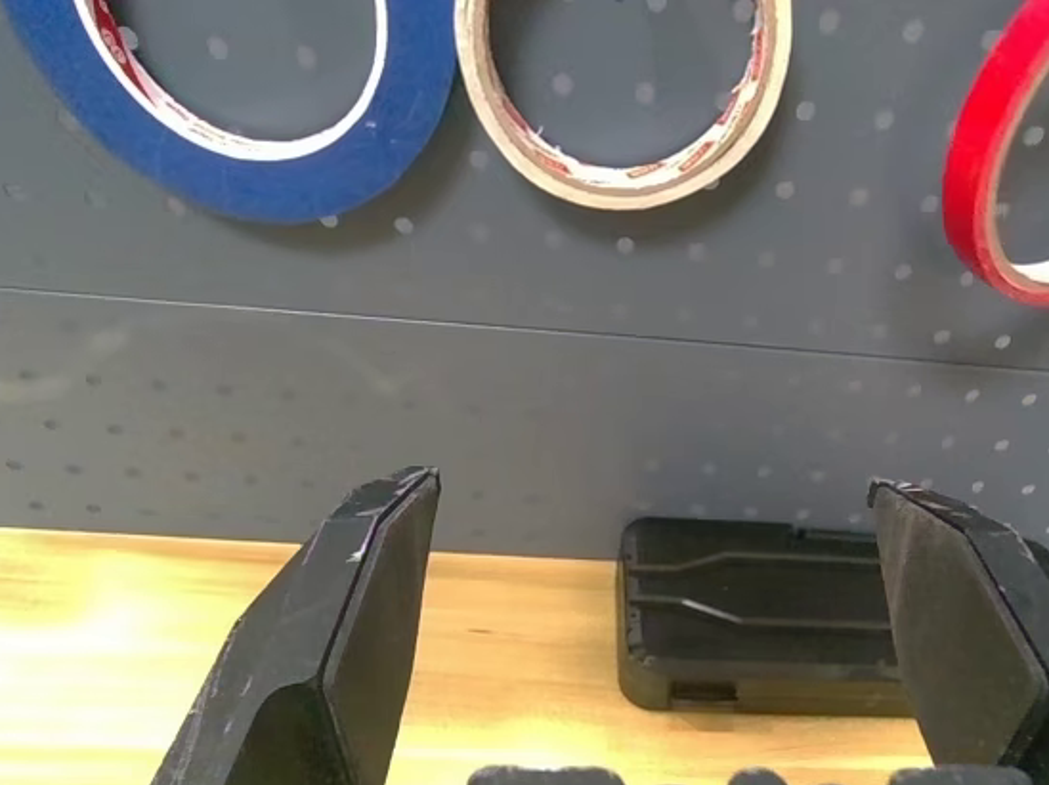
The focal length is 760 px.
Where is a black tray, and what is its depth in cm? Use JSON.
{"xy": [759, 612], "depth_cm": 31.1}
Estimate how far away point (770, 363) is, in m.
0.290
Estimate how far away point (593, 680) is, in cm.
31.2
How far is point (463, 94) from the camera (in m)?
0.222
